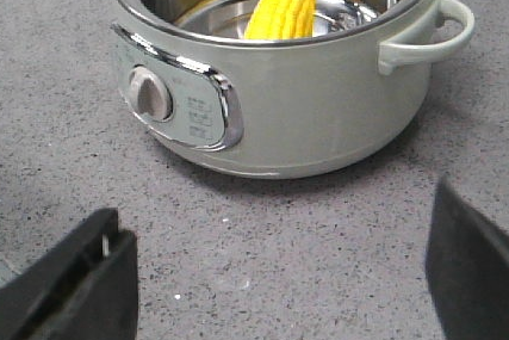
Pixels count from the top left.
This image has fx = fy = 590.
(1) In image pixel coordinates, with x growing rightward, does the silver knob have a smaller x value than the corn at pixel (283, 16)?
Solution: yes
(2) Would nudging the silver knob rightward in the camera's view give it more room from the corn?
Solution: no
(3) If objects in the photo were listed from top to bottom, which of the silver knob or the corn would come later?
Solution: the silver knob
